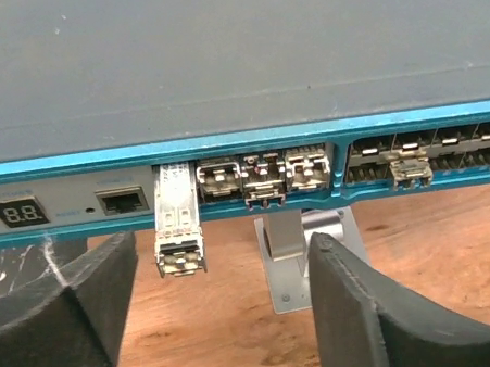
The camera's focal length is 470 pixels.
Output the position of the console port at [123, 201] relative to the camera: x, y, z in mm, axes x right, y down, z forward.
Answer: -43, 5, 166
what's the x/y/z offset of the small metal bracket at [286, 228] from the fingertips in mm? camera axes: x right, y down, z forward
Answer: 42, 16, 231
